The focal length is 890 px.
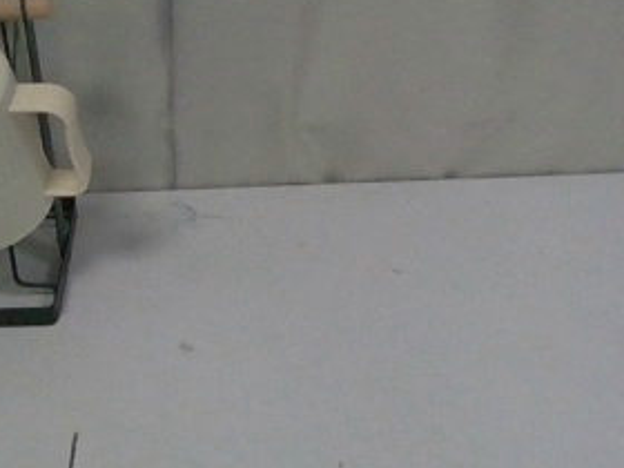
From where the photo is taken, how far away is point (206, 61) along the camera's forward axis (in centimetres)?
56.2

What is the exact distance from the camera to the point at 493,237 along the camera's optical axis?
602mm

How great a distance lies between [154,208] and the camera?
619mm

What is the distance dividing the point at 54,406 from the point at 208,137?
0.228m

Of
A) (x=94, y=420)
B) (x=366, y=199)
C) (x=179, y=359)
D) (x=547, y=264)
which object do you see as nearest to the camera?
(x=94, y=420)

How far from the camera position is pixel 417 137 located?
2.082 ft

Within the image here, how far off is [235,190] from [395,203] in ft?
0.376

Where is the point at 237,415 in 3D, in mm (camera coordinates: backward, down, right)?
(-455, 92, -39)

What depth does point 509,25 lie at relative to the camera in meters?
0.580

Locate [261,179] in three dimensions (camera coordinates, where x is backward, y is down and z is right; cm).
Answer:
(-64.2, -4.0, -3.7)

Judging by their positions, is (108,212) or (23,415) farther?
(108,212)

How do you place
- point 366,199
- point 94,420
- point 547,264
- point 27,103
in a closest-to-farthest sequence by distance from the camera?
point 27,103
point 94,420
point 547,264
point 366,199

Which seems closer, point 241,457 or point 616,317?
point 241,457

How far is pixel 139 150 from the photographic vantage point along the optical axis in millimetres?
607

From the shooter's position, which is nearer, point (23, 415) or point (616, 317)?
point (23, 415)

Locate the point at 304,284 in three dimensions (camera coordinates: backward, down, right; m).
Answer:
(-0.551, 0.030, -0.006)

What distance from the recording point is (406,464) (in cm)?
43.5

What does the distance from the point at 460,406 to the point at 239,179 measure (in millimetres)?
248

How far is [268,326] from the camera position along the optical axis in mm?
516

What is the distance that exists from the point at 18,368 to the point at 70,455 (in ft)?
0.242

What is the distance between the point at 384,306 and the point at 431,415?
91 millimetres

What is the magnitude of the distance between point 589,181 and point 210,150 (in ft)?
0.906

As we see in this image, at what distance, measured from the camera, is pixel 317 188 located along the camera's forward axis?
650 millimetres
